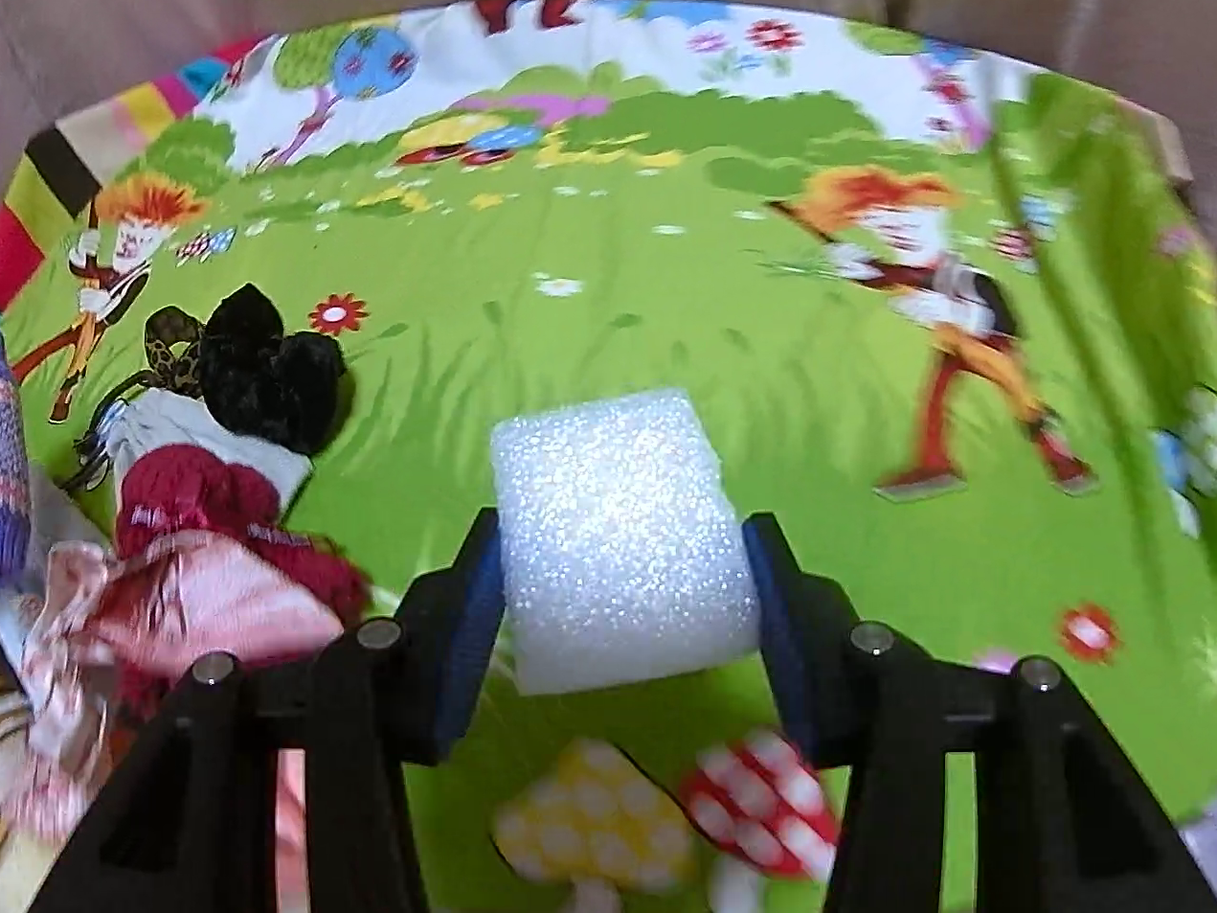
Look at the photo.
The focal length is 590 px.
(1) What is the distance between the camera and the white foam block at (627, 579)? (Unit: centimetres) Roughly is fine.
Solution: 10 centimetres
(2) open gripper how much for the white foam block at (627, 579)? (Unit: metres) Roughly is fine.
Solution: 0.04 metres
